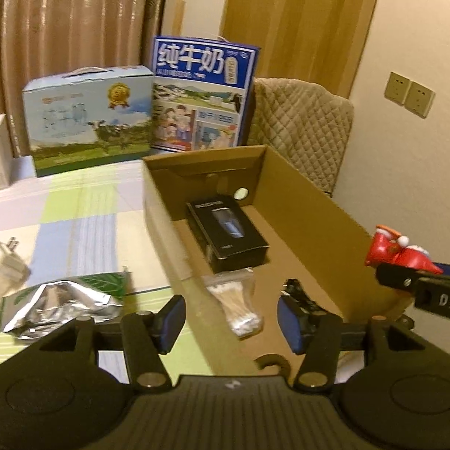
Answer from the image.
Prompt: How wide is the black product box @ (230, 242), for grasping purposes?
a: 5.6 inches
b: 3.4 inches
Response: b

Prompt: For this image, determine the depth of the foil pouch @ (33, 312).
a: 21.0 inches
b: 10.0 inches
Response: b

Prompt: Which has the larger distance to the camera, the cardboard box @ (87, 117) or the black product box @ (230, 242)?
a: the black product box
b: the cardboard box
Response: b

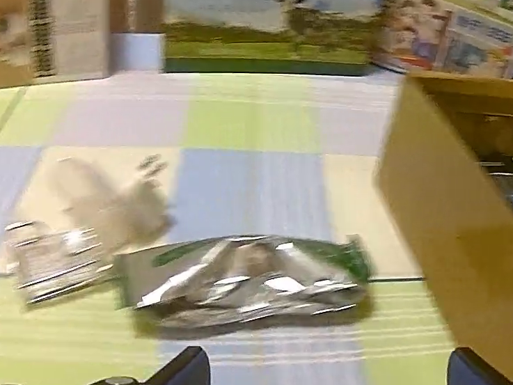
Prompt: How wide is the foil pouch, for grasping purposes?
a: 1.5 inches
b: 2.4 inches
c: 0.9 inches
d: 3.9 inches
Response: b

Prompt: For this image, determine the depth of the foil pouch.
a: 9.9 inches
b: 6.9 inches
c: 14.4 inches
Response: c

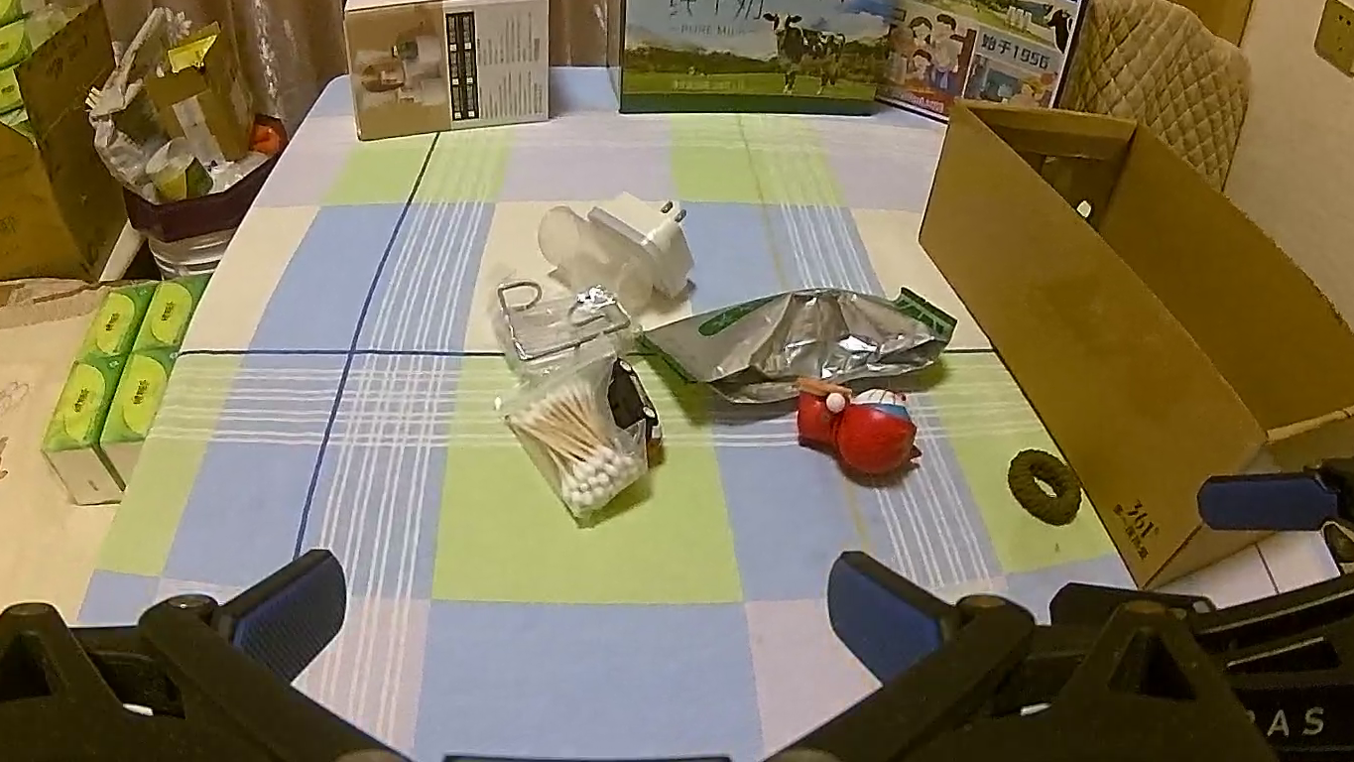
Prompt: How wide is the red toy, for grasping purposes?
a: 2.5 inches
b: 1.6 inches
Response: b

Prompt: For this image, determine the depth of the cardboard box @ (444, 41).
a: 84.8 inches
b: 44.4 inches
c: 23.3 inches
Response: c

